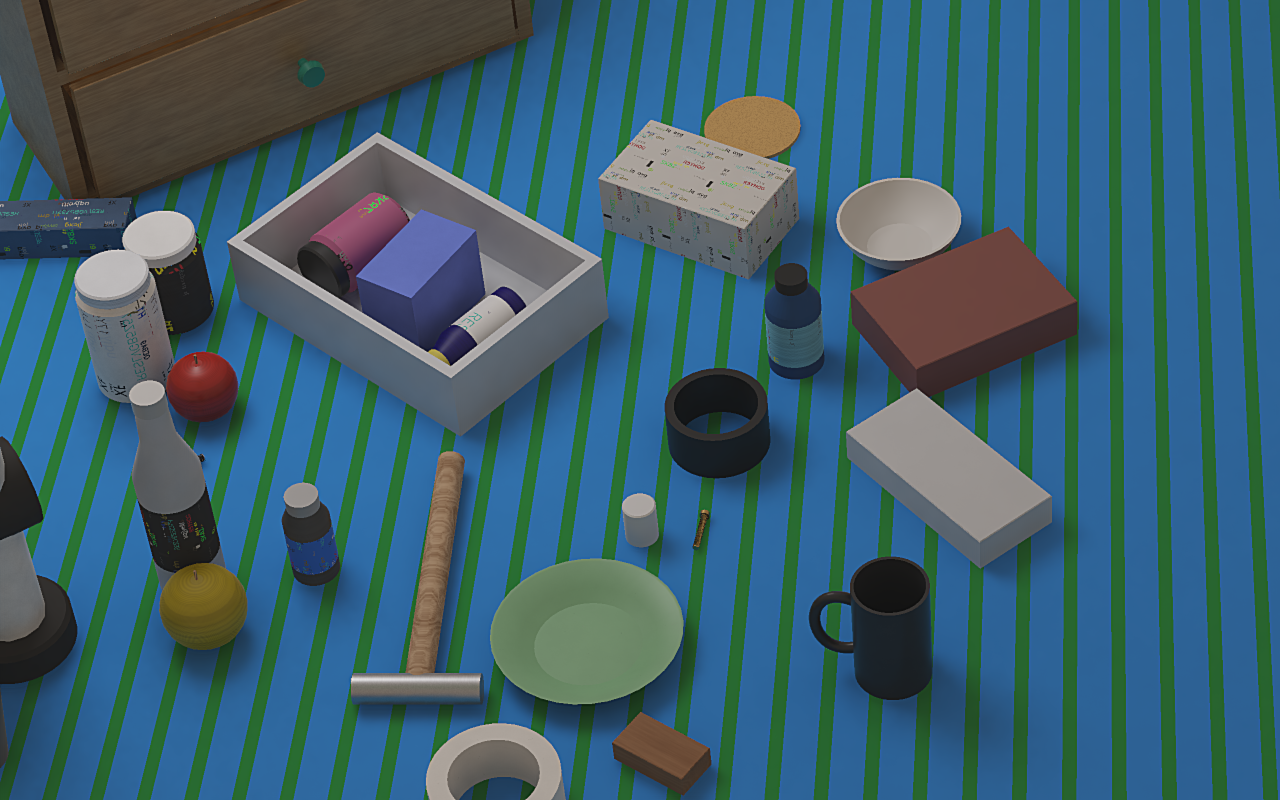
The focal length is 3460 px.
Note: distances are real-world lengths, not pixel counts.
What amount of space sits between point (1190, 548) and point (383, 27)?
100.0 centimetres

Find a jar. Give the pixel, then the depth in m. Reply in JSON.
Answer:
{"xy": [173, 267], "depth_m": 3.237}

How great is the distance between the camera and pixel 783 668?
2938mm

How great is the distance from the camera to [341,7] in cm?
341.6

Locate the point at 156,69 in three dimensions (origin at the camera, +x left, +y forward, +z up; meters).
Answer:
(0.468, 3.350, 0.320)

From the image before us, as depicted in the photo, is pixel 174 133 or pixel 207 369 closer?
pixel 207 369

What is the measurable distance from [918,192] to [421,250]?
1.581ft

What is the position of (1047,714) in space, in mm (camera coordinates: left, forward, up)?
(-339, 2879, -262)

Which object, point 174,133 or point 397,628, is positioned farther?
point 174,133

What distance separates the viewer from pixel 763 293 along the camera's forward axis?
3272 mm

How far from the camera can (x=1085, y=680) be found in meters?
2.902

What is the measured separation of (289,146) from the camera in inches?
137.11

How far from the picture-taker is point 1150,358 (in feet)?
10.395

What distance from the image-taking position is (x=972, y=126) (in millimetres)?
3420

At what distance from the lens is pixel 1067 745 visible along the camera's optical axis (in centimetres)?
285.4

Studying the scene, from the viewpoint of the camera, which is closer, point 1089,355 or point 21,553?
point 21,553

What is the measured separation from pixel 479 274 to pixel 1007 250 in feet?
1.631

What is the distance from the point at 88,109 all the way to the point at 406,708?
75.1 centimetres
